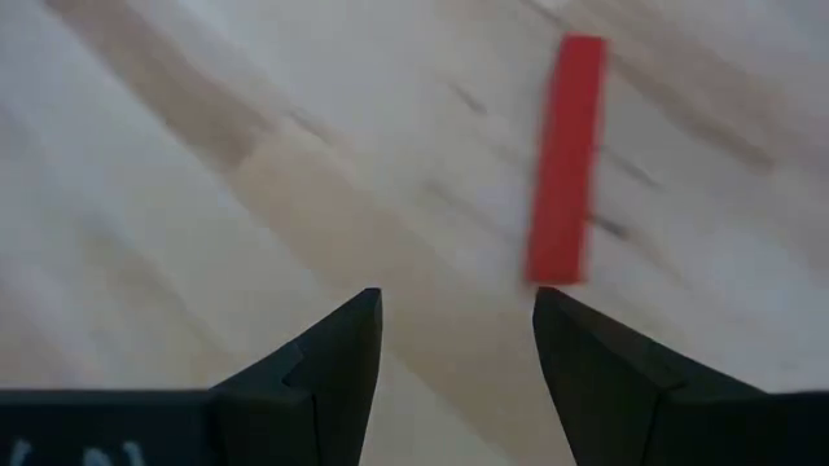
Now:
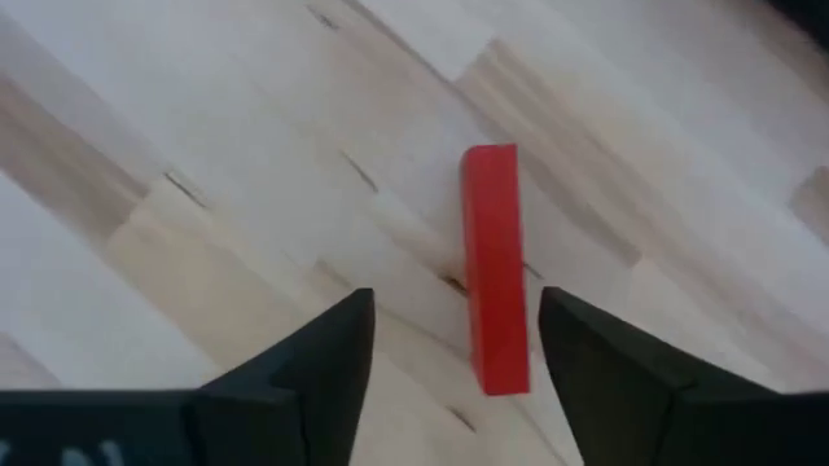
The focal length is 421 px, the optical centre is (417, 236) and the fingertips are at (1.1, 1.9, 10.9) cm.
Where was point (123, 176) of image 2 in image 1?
[249, 111]
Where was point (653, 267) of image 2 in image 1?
[789, 171]
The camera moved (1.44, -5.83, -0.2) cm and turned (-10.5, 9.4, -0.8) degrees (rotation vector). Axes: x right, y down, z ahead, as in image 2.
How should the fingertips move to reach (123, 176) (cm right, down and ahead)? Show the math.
Same point in image 1: (249, 111)
Lens distortion: small
Corrected for the turn = (249, 111) rotated by (10.5, -9.4, 0.8) degrees = (147, 2)
Shift in y = 2 - 176 = -174 px
Pixels from centre = 2 - 236 = -234 px
Depth = (focal length * move down - pixels from centre * move ahead) / shift = (421 * (-5.83) - (-234) * (-0.2)) / (-174) = (-2454.43 - 46.8) / (-174) = -2501.23 / (-174) = 14.4 cm
Right of the camera ~ -10.2 cm
Down from the camera ~ -2.1 cm
Offset = (right, down, depth) - fingertips = (-10.2, -2.1, 14.4) - (1.1, 1.9, 10.9) = (-11.3, -4.0, 3.5) cm
Would the fingertips close on that exact spot? no
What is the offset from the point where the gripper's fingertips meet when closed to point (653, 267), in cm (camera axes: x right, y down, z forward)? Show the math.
Same point in image 1: (789, 171)
Lens distortion: small
Corrected for the turn = (789, 171) rotated by (10.5, -9.4, 0.8) degrees = (694, 106)
Shift in y = 106 - 267 = -161 px
Pixels from centre = 106 - 236 = -130 px
Depth = (focal length * move down - pixels from centre * move ahead) / shift = (421 * (-5.83) - (-130) * (-0.2)) / (-161) = (-2454.43 - 26) / (-161) = -2480.43 / (-161) = 15.4 cm
Right of the camera = (x - centre x) * depth / focal length = (653 - 417) * 15.4 / 421 = 8.6 cm
Down from the camera = (y - centre y) * depth / focal length = (267 - 236) * 15.4 / 421 = 1.1 cm
Offset = (right, down, depth) - fingertips = (8.6, 1.1, 15.4) - (1.1, 1.9, 10.9) = (7.5, -0.8, 4.5) cm
Would the fingertips close on that exact spot? no
